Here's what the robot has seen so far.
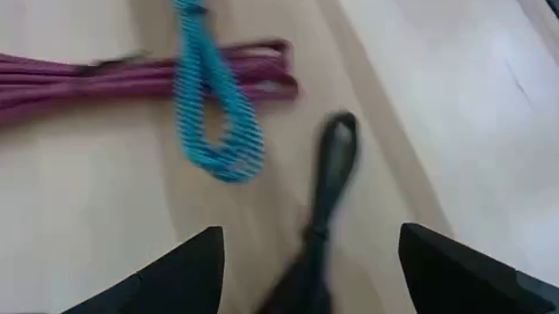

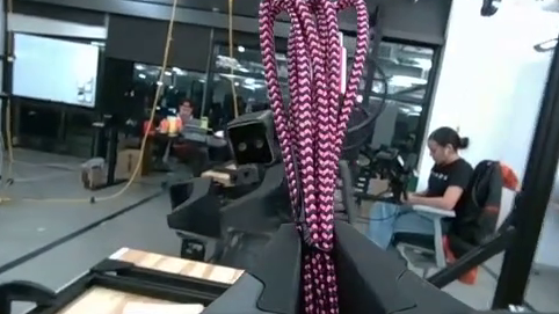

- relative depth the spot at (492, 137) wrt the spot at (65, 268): 183.7cm.
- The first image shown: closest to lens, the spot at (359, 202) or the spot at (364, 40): The spot at (359, 202).
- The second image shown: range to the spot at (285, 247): 8.7cm.
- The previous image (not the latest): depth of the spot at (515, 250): 14.9cm.
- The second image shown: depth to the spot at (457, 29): 451.4cm.
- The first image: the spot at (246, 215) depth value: 13.9cm.
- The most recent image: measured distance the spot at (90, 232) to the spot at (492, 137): 420.5cm.
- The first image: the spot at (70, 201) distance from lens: 13.1cm.
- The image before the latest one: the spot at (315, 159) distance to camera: 15.3cm.
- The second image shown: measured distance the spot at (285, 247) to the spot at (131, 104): 470.7cm.
